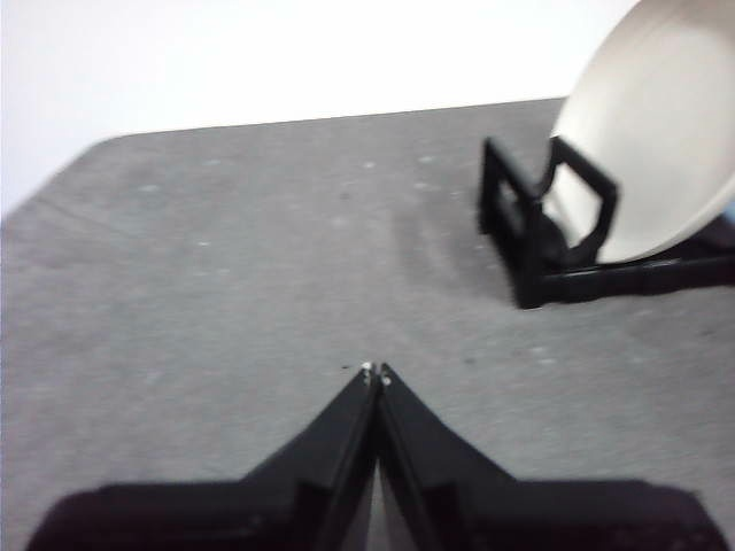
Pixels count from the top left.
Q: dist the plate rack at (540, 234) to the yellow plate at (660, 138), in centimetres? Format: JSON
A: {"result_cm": 12.8}
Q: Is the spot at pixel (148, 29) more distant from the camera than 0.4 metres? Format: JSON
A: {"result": true}
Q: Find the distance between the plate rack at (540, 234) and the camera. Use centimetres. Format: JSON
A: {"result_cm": 31.9}
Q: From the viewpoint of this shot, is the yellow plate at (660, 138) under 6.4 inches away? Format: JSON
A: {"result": false}
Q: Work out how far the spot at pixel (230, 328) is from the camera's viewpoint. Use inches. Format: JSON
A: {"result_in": 13.7}
